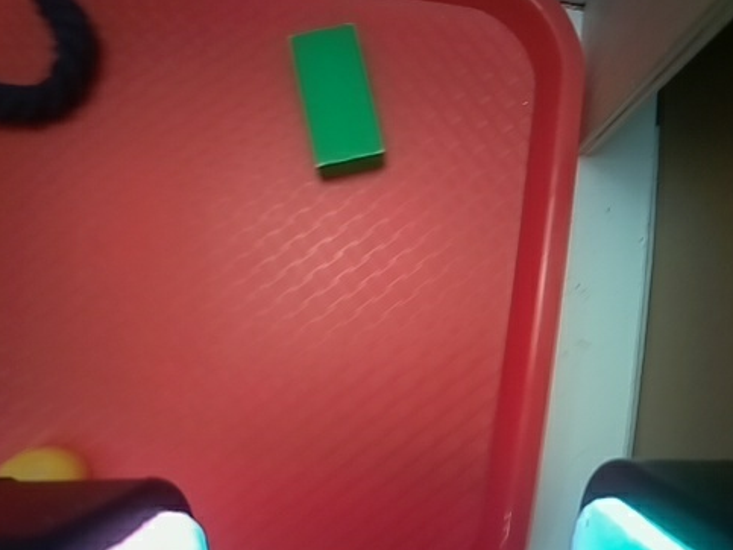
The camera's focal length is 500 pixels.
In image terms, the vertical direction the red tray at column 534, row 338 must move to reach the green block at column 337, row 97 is up.
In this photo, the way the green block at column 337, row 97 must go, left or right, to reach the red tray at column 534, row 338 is right.
